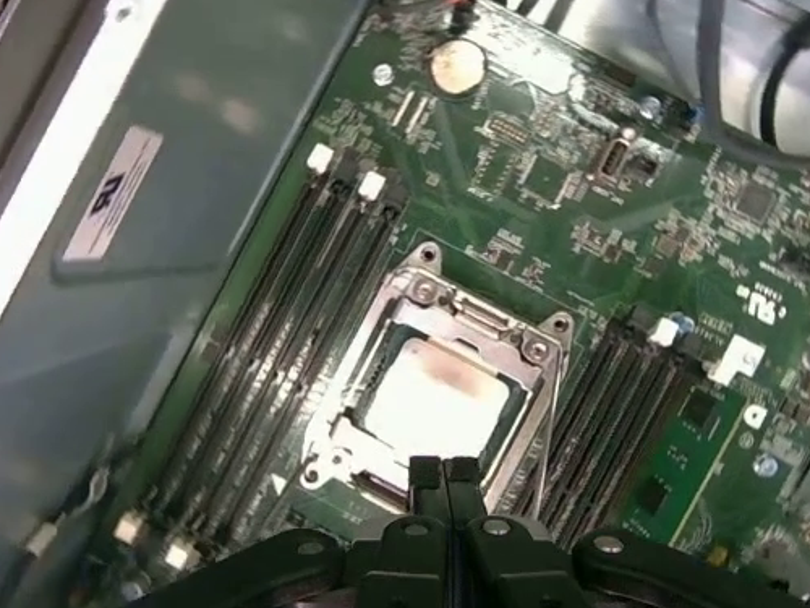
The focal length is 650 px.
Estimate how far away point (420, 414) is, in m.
0.23
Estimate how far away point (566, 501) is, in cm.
23.7
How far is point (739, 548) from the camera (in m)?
0.24
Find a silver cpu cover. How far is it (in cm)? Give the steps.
Pixel: (444, 372)
Edges: (383, 503), (489, 303)
Span in pixels = √((489 - 383)² + (503 - 303)²) = 226 px
True span ≈ 8.3 cm
Depth = focal length × true span / span in pixels = 650 × 8.3 / 226 = 23.9 cm
